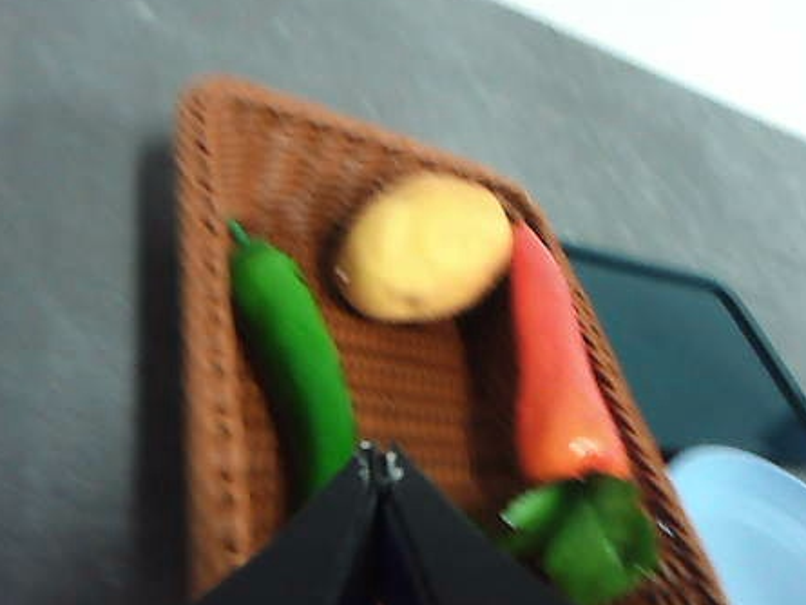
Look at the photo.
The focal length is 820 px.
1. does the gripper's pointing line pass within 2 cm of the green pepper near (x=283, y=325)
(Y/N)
N.
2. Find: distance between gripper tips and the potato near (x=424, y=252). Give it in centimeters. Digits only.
21.9
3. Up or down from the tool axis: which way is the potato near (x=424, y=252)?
down
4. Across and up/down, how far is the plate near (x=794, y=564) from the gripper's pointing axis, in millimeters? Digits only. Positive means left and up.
(-217, -206)
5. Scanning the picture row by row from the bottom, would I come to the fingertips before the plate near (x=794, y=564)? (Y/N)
N.
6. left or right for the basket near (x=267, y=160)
left
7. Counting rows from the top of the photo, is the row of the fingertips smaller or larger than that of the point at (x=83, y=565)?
Smaller.
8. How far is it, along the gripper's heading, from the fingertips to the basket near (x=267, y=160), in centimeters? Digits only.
25.5
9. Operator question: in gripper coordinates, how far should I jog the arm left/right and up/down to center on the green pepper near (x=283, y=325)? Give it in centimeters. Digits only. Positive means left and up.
(3.5, -4.1)
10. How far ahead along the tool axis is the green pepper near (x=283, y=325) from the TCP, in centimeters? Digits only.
16.7
